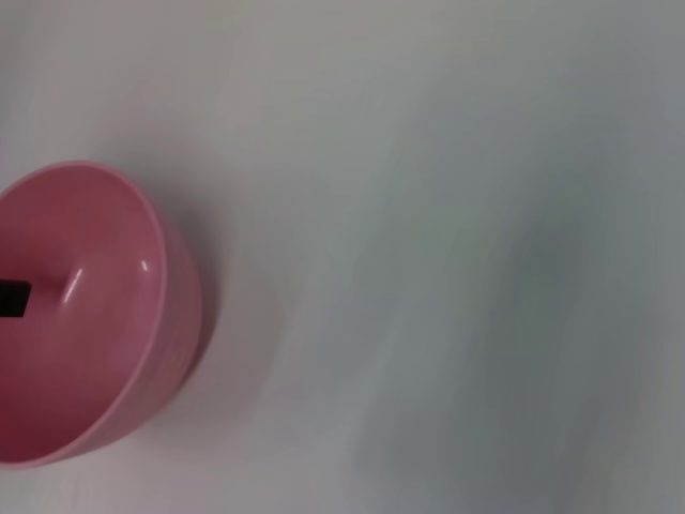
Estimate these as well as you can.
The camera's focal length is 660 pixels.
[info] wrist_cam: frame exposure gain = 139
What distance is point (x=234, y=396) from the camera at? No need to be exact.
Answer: around 0.38 meters
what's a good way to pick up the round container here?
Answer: pinch it gently by the rim
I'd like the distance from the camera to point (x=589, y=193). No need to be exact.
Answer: around 0.34 meters
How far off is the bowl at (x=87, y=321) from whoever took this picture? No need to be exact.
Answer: around 0.40 meters
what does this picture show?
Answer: it shows a shiny pink bowl on a plain whitish surface, with a small dark piece at the left edge.
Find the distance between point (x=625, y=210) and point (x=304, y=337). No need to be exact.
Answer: around 0.18 meters
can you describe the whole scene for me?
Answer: a glossy pink bowl sits on a pale, mostly bare surface, partly cut off by the left edge of the view. a small black piece pokes in from the left over the bowl, and soft grey shadows fall across the rest of the surface.
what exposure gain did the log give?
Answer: the log gave an exposure gain of 139.
